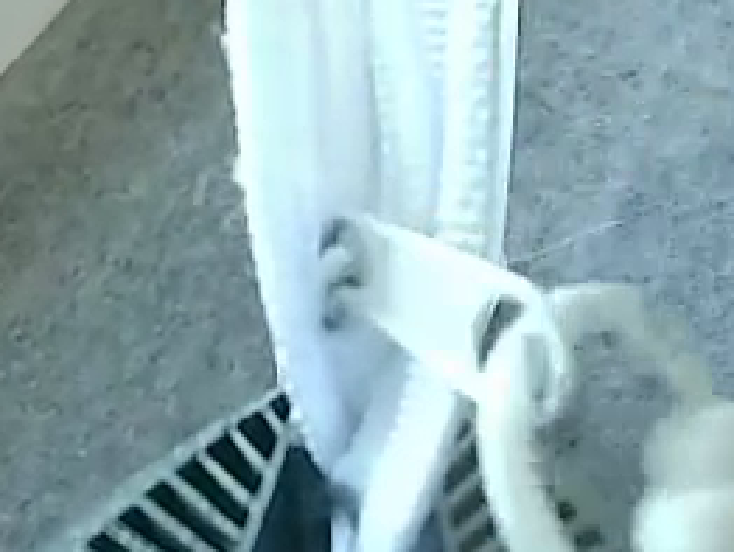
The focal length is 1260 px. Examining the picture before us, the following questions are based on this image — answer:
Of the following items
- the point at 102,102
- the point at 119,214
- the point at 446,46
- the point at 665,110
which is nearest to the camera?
the point at 446,46

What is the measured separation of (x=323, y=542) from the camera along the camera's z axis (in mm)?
116

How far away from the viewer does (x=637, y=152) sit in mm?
322

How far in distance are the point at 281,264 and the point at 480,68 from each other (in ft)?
0.081

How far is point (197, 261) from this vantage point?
0.372 metres

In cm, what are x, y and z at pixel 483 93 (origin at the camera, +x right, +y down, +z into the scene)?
(1.0, -1.6, 10.9)

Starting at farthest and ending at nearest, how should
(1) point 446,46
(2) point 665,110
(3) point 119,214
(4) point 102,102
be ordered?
(4) point 102,102 → (3) point 119,214 → (2) point 665,110 → (1) point 446,46

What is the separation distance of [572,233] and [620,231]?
0.012 meters

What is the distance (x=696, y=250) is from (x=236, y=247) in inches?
5.36

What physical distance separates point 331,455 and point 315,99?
3.3cm

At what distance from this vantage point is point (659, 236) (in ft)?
0.991

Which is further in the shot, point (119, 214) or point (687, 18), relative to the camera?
point (119, 214)

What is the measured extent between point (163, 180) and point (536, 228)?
0.136 m

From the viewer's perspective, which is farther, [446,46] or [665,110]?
[665,110]

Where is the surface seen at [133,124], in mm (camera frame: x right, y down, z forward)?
(-80, -52, 429)

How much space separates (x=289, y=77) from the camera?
0.112m

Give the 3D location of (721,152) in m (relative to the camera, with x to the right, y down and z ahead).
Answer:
(0.087, -0.030, 0.310)

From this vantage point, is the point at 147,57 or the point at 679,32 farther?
the point at 147,57

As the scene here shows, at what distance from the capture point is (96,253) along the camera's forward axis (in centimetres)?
39.4

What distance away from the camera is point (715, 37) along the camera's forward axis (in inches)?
13.19

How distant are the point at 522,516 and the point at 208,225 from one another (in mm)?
292

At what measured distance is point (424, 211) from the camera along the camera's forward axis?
11.5cm

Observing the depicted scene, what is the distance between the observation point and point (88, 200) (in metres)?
0.414
